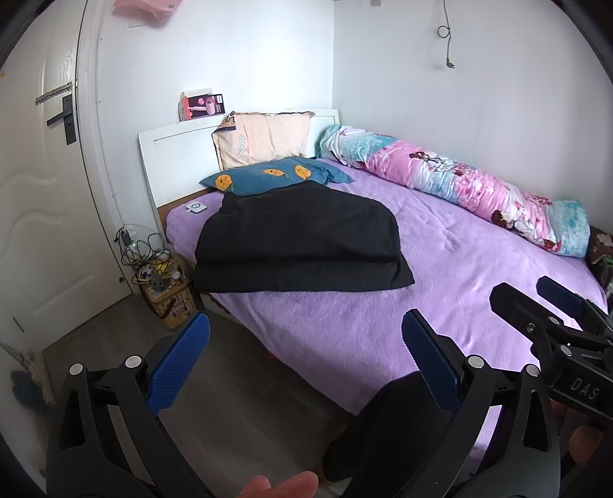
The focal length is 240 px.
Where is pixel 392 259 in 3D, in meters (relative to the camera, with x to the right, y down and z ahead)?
(0.232, 0.020, 0.594)

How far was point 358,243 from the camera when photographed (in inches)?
22.88

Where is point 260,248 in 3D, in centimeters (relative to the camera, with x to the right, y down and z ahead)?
(-10.0, -0.9, 56.2)

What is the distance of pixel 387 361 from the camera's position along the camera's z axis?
44.3 centimetres

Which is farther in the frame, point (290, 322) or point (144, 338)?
point (144, 338)

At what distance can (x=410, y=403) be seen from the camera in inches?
10.65

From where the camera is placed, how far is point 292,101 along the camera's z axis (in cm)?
137.4

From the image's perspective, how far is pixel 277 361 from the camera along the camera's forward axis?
868 millimetres

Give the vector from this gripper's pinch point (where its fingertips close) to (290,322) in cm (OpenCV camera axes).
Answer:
(-2.9, 13.0, 41.5)

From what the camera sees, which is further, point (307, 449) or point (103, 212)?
point (103, 212)

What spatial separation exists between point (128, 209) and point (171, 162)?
306 mm

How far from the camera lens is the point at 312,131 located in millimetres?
1491

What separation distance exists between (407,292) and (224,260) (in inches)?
18.92

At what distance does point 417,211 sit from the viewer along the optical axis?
101.6cm

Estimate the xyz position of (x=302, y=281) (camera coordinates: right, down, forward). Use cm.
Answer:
(-0.1, 7.1, 57.8)

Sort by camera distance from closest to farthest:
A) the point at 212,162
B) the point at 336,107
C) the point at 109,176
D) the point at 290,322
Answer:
the point at 290,322 < the point at 109,176 < the point at 212,162 < the point at 336,107

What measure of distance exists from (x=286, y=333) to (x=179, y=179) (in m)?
0.849

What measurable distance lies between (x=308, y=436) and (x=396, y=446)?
54.2 centimetres

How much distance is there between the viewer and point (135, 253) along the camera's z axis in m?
0.920

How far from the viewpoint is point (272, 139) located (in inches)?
46.04

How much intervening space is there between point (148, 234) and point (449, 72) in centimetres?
203.9

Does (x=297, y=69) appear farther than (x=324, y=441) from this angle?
Yes

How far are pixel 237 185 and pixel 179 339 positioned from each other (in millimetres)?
960

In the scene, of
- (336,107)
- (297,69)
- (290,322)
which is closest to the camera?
(290,322)

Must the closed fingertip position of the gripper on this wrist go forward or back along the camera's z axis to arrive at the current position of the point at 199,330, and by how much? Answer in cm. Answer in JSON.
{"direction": "back", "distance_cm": 3.0}

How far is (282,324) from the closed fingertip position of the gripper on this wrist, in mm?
446

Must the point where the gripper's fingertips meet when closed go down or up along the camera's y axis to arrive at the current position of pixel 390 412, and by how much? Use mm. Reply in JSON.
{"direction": "down", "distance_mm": 203}
